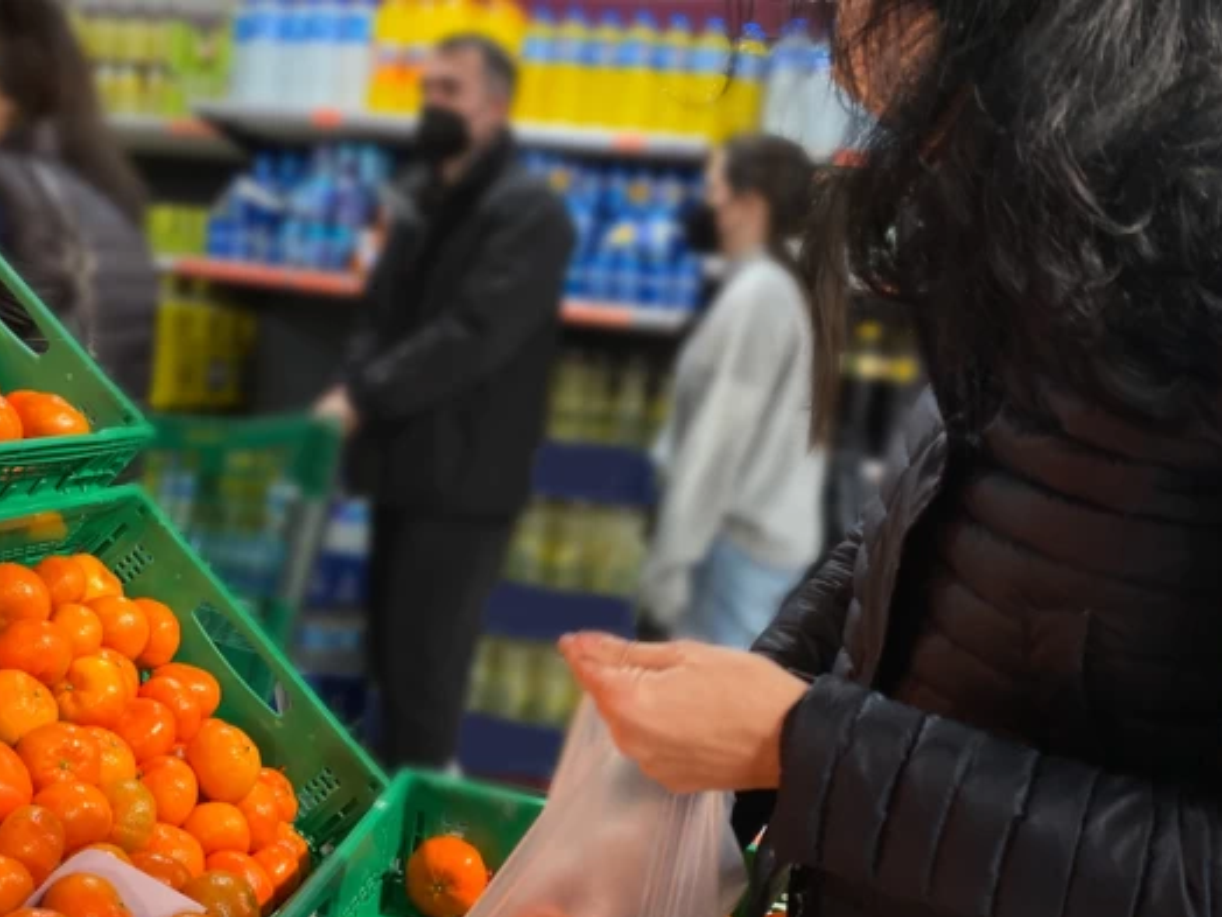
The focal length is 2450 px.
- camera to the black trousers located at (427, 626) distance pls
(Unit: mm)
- Looks like 4825 mm.
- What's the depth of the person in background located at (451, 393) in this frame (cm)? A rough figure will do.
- Around 472 cm.
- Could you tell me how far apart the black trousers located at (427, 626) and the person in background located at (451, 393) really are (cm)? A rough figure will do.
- I get 47 cm.
